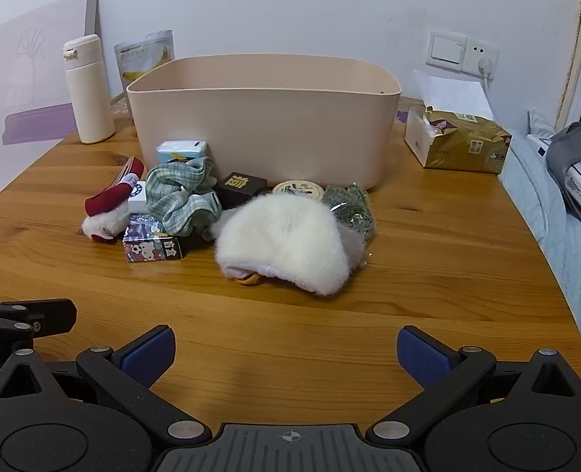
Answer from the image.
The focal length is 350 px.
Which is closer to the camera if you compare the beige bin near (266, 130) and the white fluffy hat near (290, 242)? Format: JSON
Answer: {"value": "white fluffy hat"}
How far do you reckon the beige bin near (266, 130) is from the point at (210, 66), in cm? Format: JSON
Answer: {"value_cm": 22.7}
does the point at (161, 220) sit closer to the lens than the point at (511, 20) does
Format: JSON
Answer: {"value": true}
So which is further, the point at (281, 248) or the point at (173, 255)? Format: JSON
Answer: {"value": "point at (173, 255)"}
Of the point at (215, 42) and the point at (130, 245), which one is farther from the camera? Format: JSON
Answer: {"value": "point at (215, 42)"}
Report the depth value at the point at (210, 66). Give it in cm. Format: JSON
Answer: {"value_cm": 46.3}
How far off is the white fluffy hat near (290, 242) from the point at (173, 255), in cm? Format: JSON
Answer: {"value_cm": 10.9}
